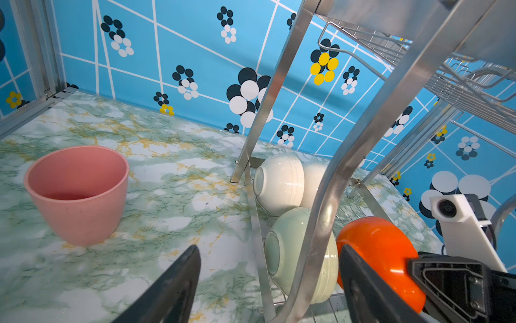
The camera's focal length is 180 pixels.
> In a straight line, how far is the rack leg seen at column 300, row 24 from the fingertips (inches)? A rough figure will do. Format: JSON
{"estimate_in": 11}
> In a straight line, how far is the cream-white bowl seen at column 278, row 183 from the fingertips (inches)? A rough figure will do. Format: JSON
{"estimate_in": 9}
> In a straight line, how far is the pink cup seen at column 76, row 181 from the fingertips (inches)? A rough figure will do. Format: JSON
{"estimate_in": 11}
